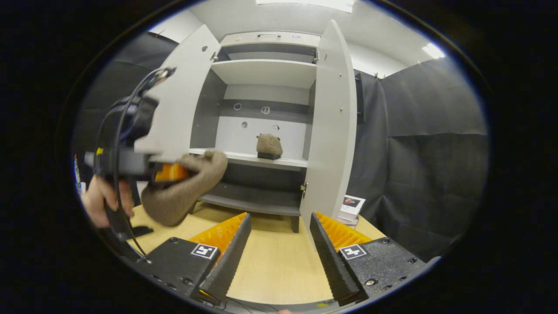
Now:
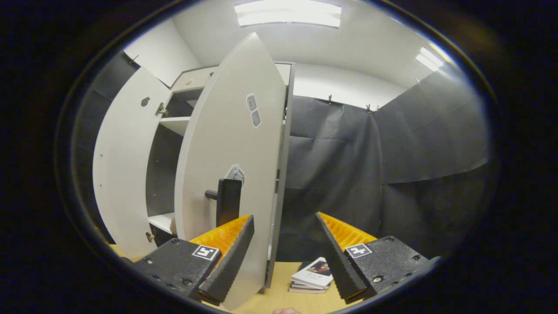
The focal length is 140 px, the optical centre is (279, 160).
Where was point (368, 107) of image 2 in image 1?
[376, 75]
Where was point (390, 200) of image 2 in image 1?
[395, 151]
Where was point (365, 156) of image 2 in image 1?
[373, 112]
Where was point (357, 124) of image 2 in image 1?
[366, 86]
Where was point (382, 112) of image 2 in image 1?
[388, 80]
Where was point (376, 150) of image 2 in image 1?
[382, 109]
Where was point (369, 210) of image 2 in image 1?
[379, 157]
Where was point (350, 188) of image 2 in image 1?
[362, 136]
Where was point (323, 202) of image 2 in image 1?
hidden
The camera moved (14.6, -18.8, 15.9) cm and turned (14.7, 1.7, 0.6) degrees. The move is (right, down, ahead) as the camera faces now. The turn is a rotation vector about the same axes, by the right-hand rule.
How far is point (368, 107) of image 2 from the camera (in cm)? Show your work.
In image 1: (376, 75)
Lens distortion: too large to triangulate
Estimated depth ≈ 95.9 cm
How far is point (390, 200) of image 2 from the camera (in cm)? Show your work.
In image 1: (395, 151)
Lens distortion: too large to triangulate
Estimated depth ≈ 68.5 cm
